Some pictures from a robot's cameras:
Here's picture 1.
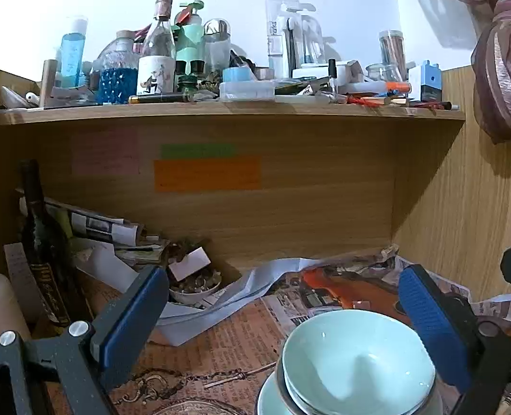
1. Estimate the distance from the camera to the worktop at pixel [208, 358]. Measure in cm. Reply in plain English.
Close to 37.6 centimetres.
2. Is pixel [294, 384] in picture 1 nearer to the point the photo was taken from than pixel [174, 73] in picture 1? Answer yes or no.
Yes
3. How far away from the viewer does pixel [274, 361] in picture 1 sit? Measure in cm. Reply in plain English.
36.3 centimetres or so.
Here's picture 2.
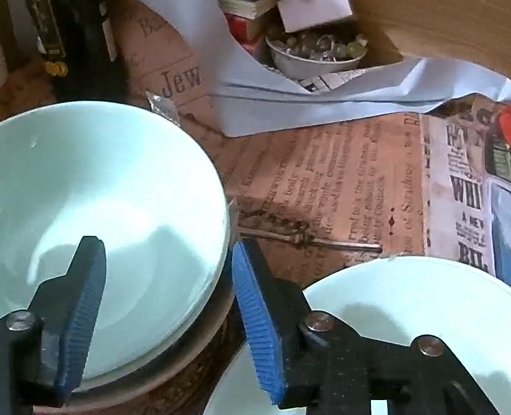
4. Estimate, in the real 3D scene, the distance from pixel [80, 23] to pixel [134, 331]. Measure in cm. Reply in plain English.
approx 25.6 centimetres
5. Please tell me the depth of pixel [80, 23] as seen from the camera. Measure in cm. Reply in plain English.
Pixel [80, 23] sits about 27.1 centimetres away.
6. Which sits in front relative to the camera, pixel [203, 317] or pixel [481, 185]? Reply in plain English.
That's pixel [203, 317].
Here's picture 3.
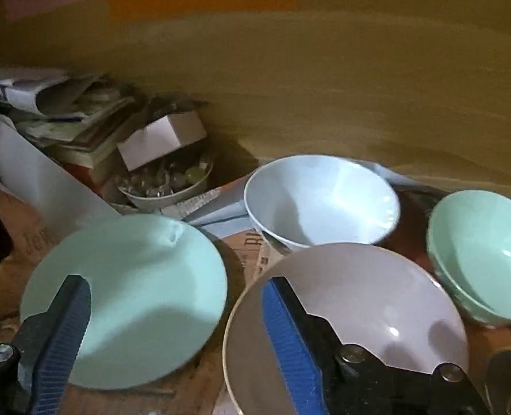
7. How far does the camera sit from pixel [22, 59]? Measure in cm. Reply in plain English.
Pixel [22, 59] sits about 39.0 centimetres away.
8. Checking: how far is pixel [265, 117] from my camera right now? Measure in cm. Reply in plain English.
37.2 centimetres or so.
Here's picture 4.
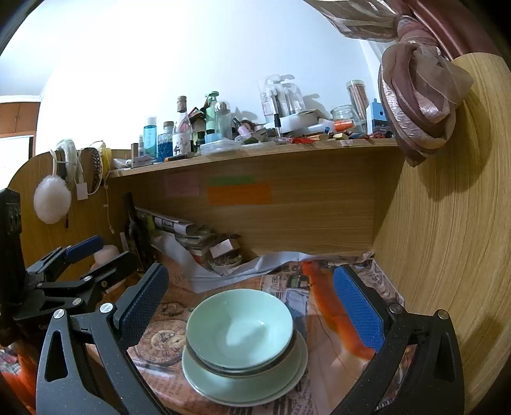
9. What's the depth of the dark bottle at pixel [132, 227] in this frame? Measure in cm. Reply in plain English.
It's 47.1 centimetres away.
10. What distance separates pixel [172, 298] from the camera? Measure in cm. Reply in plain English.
Close to 45.2 centimetres.
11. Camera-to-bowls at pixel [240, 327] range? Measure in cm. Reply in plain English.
Approximately 27.7 centimetres.
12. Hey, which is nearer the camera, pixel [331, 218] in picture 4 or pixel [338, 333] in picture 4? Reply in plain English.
Pixel [338, 333] in picture 4 is in front.
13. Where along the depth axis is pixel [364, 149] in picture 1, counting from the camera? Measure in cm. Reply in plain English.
Somewhere near 60.0 centimetres.
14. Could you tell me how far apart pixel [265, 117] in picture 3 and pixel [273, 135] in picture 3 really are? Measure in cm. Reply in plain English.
Roughly 2.2 centimetres in a straight line.
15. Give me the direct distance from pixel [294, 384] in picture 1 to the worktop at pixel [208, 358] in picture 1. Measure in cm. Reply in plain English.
I'd say 20.8 centimetres.
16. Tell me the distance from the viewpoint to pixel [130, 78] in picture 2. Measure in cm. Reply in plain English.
About 33.0 centimetres.
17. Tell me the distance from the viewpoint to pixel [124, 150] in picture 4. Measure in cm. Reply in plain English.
55.7 centimetres from the camera.
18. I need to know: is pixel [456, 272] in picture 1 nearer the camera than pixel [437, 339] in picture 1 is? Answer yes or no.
No
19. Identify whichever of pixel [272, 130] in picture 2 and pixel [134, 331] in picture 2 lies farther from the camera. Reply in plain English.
Pixel [272, 130] in picture 2 is further.
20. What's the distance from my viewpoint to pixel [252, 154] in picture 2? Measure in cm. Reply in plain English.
30.0 centimetres.
